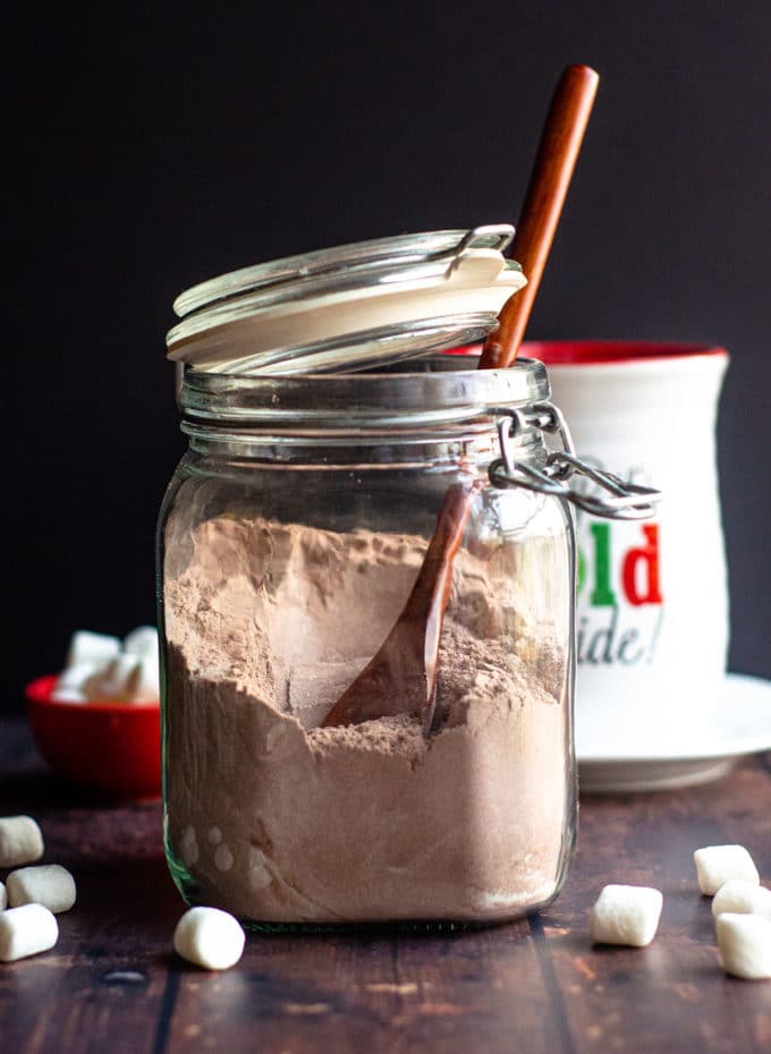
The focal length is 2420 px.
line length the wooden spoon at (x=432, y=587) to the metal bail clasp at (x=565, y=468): 5 centimeters
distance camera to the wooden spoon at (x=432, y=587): 62 centimeters
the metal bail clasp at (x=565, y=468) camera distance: 65 centimeters
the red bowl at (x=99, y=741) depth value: 76 centimeters
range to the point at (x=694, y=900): 66 centimeters
